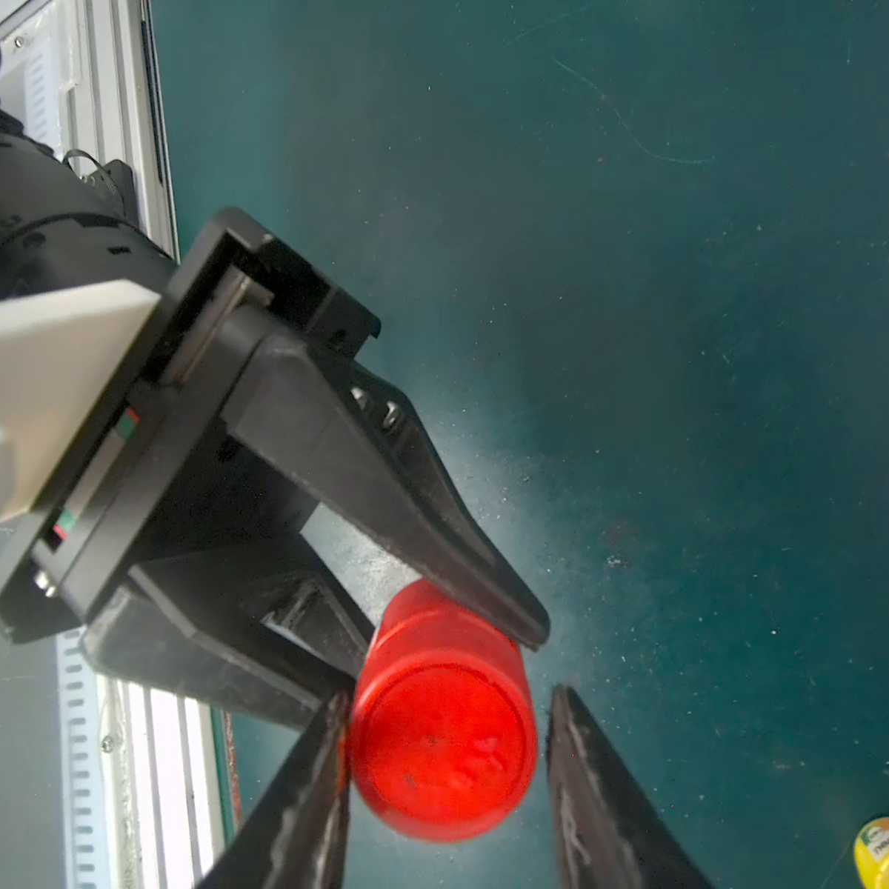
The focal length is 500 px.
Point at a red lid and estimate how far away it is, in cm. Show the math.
Pixel: (441, 750)
Edge pixels: (357, 686), (537, 752)
Span in pixels = √((537 - 357)² + (752 - 686)²) = 192 px
Real span ≈ 3.1 cm
Distance from the camera = focal length × real span / span in pixels = 500 × 3.1 / 192 = 8.1 cm
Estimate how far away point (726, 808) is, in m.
0.225
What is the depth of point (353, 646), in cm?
13.2
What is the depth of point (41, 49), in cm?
47.1
